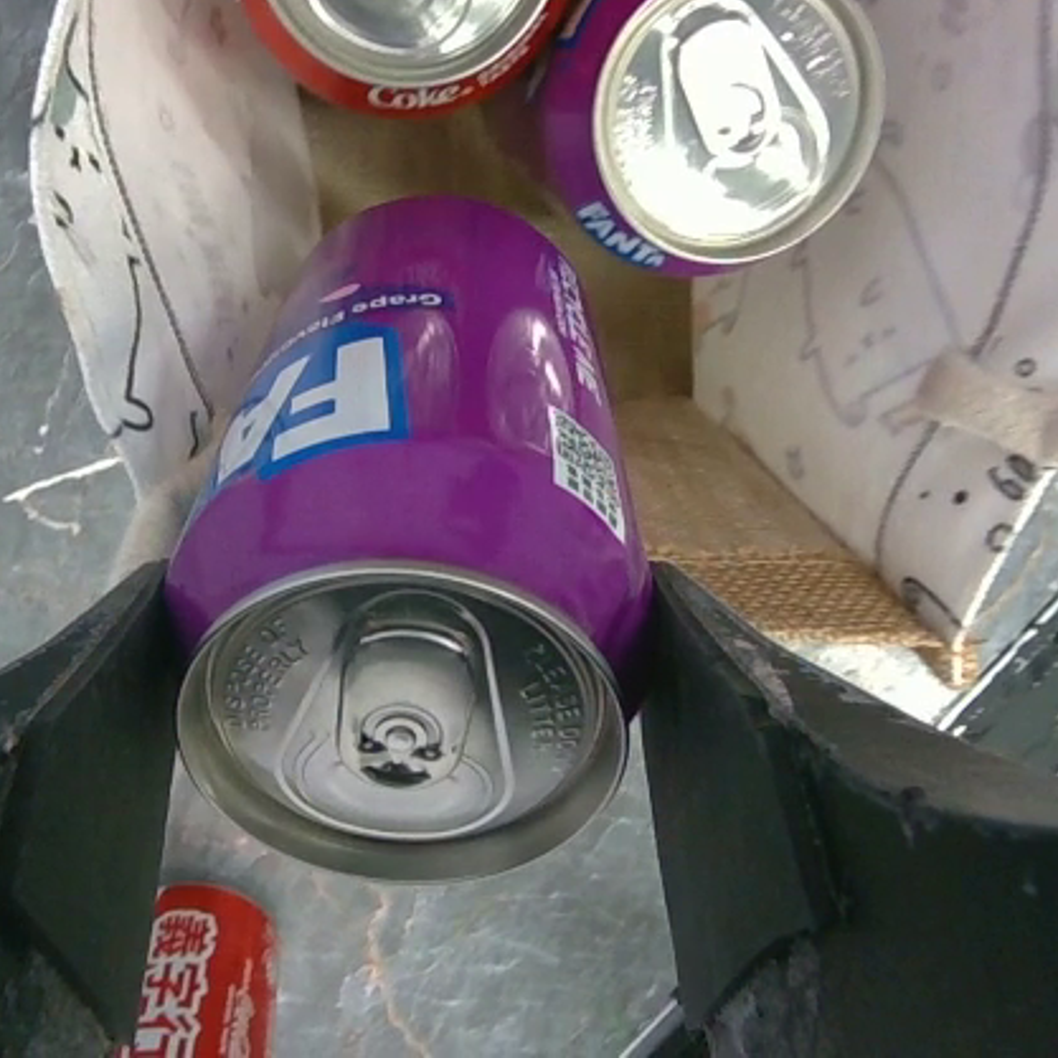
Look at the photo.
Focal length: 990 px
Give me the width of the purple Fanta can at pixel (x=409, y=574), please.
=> 56 mm
